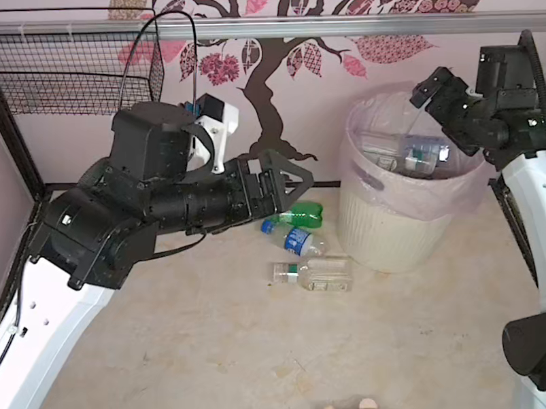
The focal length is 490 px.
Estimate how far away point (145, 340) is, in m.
0.971
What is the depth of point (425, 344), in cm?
96.3
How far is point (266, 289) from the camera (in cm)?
104.4
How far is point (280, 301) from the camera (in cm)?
102.5
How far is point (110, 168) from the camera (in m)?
0.437
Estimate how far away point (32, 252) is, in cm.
40.8
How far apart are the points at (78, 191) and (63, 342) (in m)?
0.129
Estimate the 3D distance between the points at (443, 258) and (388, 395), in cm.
34.4
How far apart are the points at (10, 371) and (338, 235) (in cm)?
83.5
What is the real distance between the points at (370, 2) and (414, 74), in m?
0.203
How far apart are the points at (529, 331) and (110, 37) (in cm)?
83.9
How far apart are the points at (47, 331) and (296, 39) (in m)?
0.808
